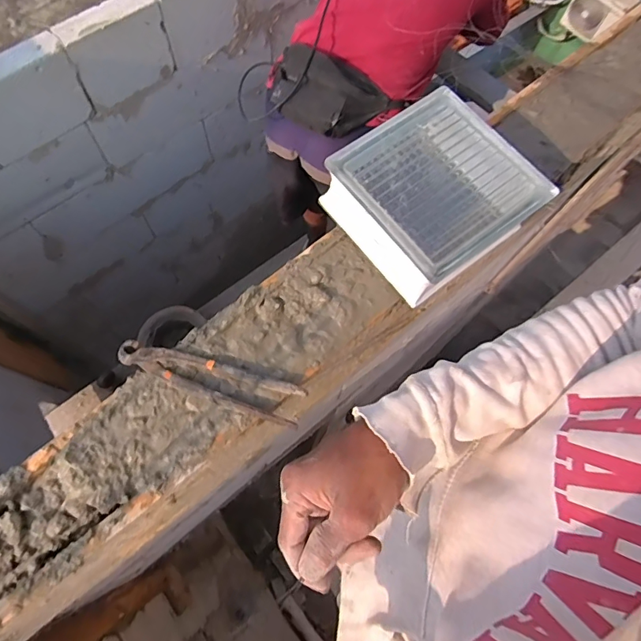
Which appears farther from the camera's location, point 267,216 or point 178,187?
point 267,216

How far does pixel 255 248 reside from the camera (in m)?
2.098

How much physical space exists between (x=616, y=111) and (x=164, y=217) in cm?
138.8

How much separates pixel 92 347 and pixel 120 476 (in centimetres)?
162.2

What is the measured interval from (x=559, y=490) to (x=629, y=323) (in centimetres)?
15.7

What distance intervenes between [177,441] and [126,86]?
1005 millimetres

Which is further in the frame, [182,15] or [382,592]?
[182,15]

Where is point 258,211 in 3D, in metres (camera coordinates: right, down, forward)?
(-0.288, -0.502, 2.005)

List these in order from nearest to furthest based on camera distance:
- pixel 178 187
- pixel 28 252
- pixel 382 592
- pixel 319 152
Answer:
pixel 382 592 → pixel 319 152 → pixel 28 252 → pixel 178 187

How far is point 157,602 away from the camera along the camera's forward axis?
1.384 m

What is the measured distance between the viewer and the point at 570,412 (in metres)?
0.359

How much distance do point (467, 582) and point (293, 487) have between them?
158mm

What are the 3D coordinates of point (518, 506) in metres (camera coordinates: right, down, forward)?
(0.145, 0.137, 0.360)

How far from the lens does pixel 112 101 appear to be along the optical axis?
3.574 ft

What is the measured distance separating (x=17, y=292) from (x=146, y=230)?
1.573 ft

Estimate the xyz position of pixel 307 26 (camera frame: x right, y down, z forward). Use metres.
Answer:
(-0.030, -0.647, 0.948)

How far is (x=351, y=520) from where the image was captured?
0.328 meters

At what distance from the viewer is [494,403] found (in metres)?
0.377

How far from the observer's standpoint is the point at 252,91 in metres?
1.397

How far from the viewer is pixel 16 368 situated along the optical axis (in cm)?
141.2

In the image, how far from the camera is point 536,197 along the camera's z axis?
53.8 centimetres

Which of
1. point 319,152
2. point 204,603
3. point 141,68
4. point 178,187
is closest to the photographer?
point 319,152

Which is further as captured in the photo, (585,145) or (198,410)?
(585,145)
